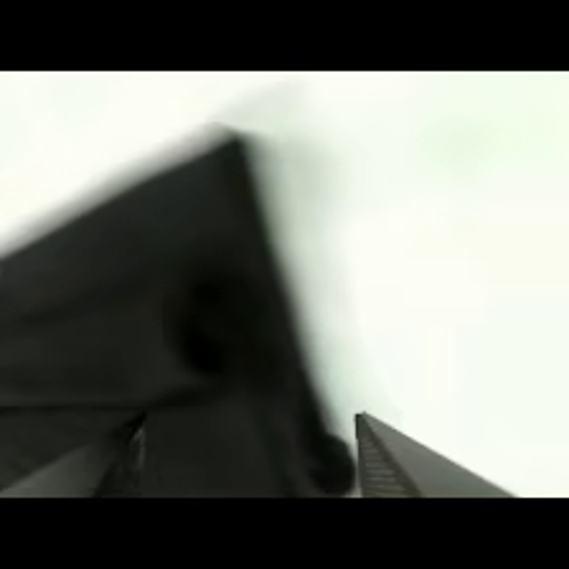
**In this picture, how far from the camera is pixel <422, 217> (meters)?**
0.191 m

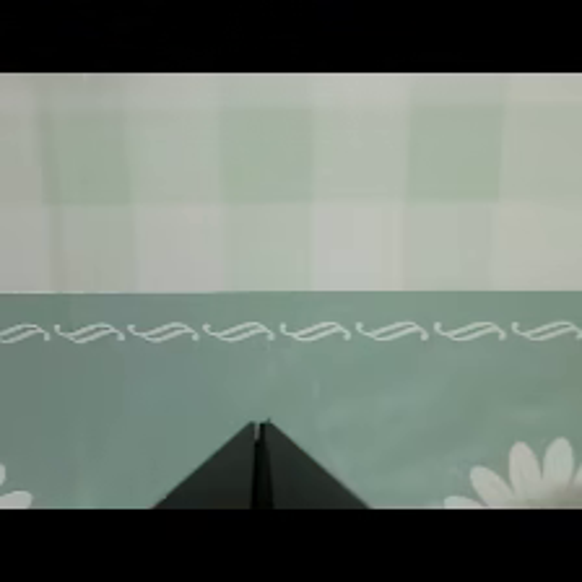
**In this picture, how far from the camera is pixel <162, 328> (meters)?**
0.299 m

